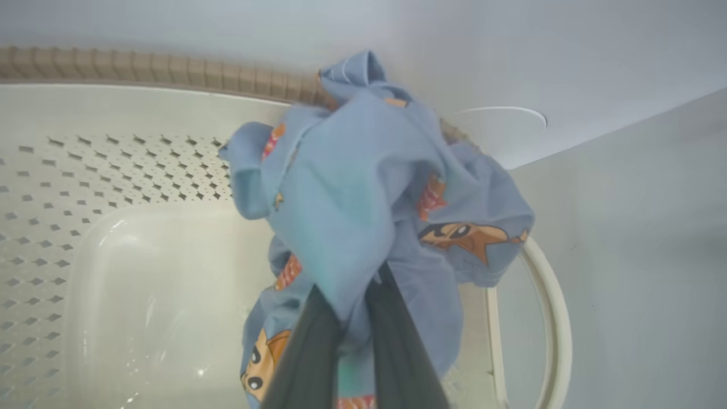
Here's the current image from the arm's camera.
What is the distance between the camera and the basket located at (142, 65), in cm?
9.9 cm
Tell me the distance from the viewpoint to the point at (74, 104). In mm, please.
101 mm
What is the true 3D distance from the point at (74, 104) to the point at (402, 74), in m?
0.133 m
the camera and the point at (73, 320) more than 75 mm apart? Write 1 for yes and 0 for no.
1
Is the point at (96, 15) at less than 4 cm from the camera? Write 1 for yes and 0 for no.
0
